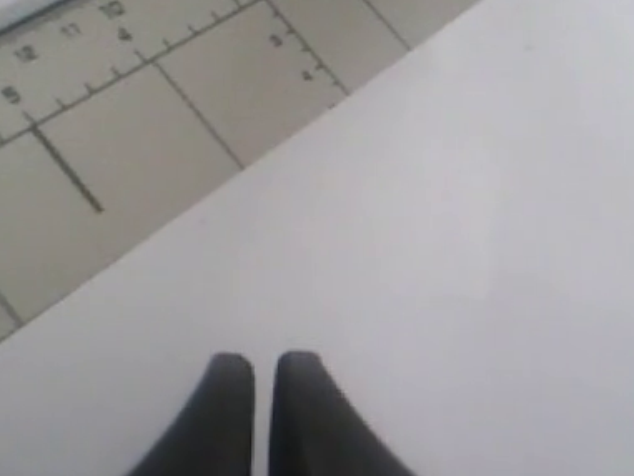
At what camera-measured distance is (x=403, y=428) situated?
152mm

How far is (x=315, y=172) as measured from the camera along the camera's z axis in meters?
0.167

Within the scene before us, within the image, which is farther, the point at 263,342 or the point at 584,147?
the point at 584,147

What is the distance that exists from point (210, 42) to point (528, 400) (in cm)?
9.7

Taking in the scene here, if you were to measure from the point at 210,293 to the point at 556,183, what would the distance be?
8.3cm

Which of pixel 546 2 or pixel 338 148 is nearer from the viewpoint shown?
pixel 338 148

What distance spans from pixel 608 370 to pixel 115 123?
110 mm

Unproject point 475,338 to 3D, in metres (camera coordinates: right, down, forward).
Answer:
(0.031, 0.020, 0.163)

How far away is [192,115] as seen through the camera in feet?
0.536

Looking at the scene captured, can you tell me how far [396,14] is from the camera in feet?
0.625

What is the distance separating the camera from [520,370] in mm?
163

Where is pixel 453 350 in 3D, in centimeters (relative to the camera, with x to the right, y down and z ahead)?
(2.6, 2.2, 16.1)

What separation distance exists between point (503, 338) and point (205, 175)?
6.7 centimetres

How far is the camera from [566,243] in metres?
0.179

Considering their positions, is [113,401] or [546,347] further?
[546,347]

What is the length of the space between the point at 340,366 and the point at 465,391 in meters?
0.025

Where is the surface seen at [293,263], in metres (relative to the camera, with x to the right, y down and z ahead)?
(-0.005, 0.005, 0.158)

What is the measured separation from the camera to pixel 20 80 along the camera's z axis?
0.155 m

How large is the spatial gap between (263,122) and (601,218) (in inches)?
3.06

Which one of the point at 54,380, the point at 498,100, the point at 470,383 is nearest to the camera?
the point at 54,380

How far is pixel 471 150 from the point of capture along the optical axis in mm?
182

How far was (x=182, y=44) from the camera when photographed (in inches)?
6.66

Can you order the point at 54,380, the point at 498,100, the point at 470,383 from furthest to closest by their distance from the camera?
the point at 498,100, the point at 470,383, the point at 54,380
